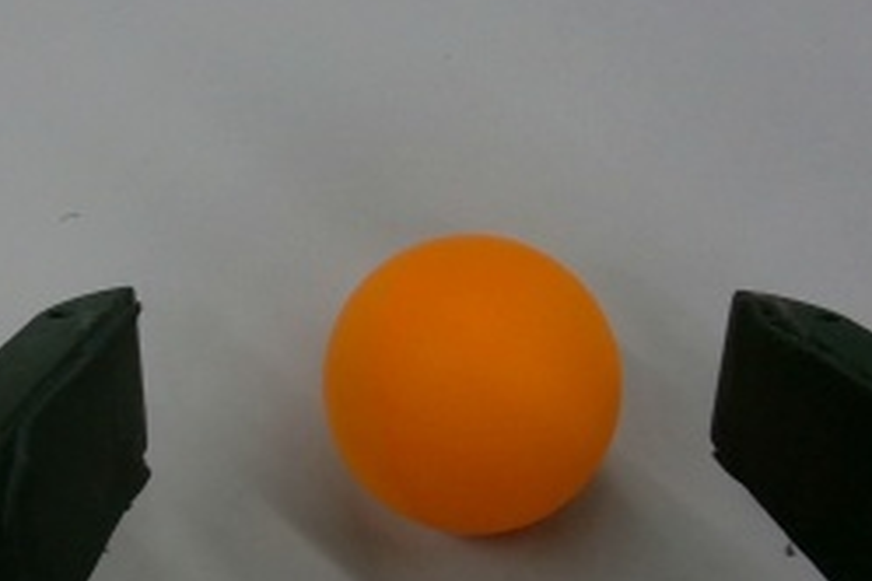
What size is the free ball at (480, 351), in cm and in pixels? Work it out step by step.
Real size ≈ 3.9 cm
Opposite edges: (436, 530), (509, 238)
Size in the image = √((509 − 436)² + (530 − 238)²) = 301 px
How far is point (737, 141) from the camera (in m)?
0.152
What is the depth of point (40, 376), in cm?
7.0
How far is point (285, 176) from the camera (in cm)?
14.2
